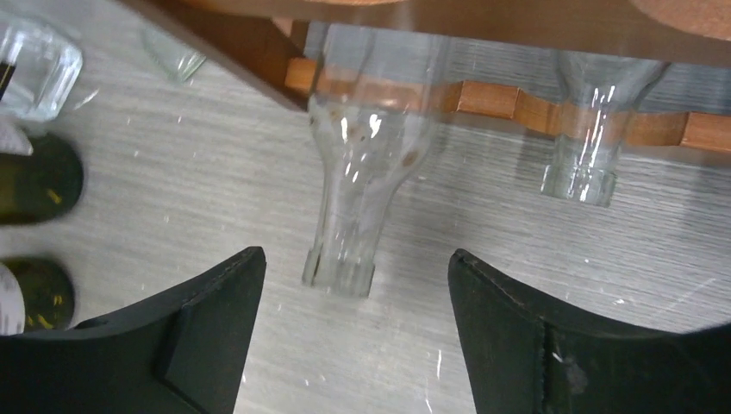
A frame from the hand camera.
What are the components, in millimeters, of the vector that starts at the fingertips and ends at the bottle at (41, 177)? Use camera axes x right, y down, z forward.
(-213, -41, 100)
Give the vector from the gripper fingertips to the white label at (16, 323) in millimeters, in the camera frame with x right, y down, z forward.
(-220, 55, 89)
